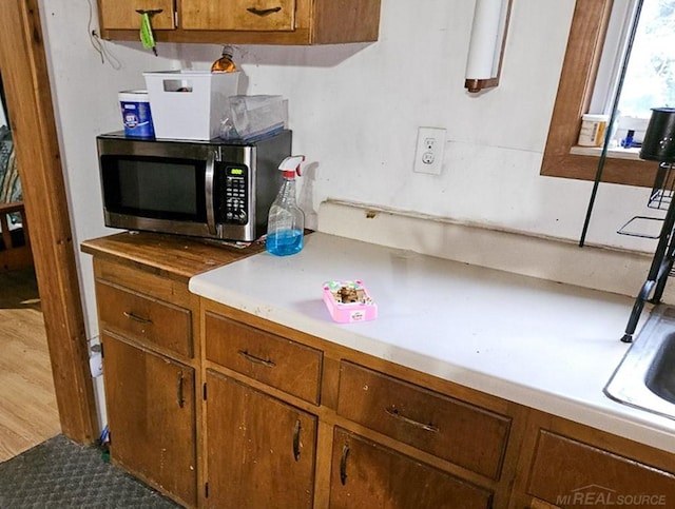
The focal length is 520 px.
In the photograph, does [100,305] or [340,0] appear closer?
[340,0]

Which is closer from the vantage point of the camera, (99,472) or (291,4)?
(291,4)

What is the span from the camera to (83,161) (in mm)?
1697

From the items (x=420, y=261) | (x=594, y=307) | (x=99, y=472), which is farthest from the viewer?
(x=99, y=472)

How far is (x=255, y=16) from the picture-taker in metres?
1.33

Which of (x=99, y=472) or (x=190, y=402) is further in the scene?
(x=99, y=472)

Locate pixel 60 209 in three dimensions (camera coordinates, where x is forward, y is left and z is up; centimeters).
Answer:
(166, 88, 14)

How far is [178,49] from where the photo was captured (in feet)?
6.26

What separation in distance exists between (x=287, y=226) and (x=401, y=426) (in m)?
0.69

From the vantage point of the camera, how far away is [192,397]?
147 centimetres

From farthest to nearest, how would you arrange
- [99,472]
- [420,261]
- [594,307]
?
[99,472], [420,261], [594,307]

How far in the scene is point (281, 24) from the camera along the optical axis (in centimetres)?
130

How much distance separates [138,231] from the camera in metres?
1.60

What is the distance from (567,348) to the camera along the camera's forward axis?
1065mm

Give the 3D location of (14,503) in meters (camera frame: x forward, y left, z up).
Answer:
(1.70, 1.05, -0.81)

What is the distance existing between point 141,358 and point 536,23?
1.42 metres

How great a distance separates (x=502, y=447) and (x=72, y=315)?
4.77 feet

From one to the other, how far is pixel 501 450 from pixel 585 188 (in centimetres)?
74

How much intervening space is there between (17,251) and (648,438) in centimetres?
343

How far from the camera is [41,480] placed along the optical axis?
1.80 meters

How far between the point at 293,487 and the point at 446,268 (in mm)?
711

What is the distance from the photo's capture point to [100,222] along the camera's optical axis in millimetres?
1808

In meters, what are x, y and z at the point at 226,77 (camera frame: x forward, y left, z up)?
(1.50, 0.32, 0.51)
